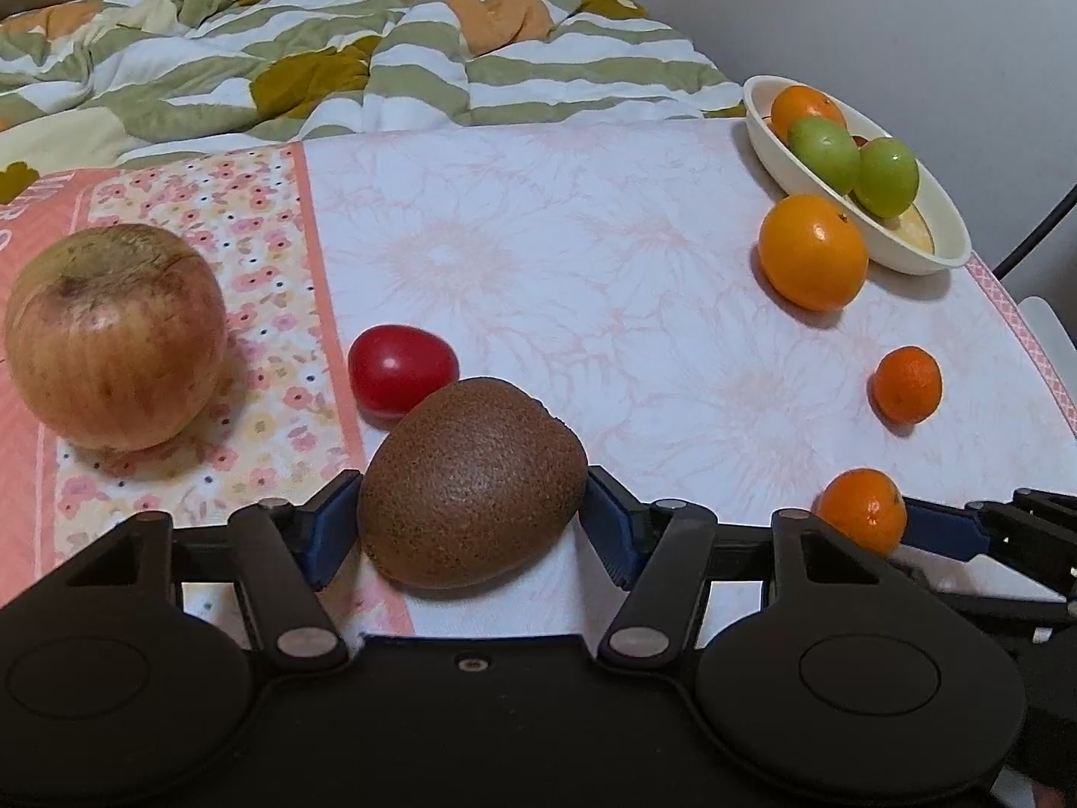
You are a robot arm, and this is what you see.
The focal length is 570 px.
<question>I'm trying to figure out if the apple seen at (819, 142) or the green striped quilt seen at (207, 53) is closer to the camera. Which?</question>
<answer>Should be the apple.</answer>
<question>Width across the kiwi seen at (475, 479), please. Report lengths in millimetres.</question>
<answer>Just about 59 mm.</answer>
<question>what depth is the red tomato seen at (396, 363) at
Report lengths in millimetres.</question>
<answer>The depth is 167 mm.</answer>
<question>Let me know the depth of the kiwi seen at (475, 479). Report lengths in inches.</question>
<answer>Approximately 5.1 in.</answer>
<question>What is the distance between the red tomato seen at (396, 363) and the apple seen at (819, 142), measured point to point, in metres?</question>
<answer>Straight line: 0.273 m.</answer>
